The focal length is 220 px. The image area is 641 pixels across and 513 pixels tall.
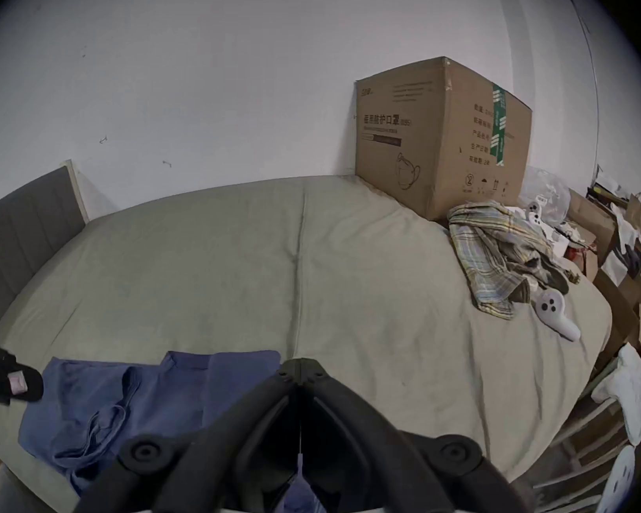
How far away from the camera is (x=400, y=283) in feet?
1.224

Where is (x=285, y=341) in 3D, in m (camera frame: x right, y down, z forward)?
(-0.043, 0.108, 0.267)

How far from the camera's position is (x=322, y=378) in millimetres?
85

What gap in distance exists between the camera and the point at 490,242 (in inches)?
16.94

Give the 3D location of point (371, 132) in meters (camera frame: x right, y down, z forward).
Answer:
(0.231, -0.541, 0.876)

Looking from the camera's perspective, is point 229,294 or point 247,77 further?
point 247,77

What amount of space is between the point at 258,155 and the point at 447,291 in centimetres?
94.2

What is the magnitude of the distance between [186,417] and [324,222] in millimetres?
508

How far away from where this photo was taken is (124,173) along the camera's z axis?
75.8cm

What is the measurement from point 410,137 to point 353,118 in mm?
464

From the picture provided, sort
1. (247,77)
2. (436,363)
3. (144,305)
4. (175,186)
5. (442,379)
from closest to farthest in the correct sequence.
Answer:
1. (442,379)
2. (436,363)
3. (144,305)
4. (247,77)
5. (175,186)

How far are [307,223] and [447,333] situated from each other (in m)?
0.407

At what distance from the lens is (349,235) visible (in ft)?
1.682

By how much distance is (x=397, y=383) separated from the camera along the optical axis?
0.722ft

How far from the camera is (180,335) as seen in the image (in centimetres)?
25.8

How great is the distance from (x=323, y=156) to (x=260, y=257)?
799mm

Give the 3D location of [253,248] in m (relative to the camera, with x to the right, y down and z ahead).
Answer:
(-0.143, -0.018, 0.460)

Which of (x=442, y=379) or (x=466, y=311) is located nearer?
(x=442, y=379)

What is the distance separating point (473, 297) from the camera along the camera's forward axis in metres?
0.343

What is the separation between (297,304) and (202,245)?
0.297 metres

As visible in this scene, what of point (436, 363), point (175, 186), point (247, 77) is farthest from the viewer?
point (175, 186)

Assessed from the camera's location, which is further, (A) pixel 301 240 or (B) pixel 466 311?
(A) pixel 301 240

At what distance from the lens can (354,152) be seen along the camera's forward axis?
1068 mm
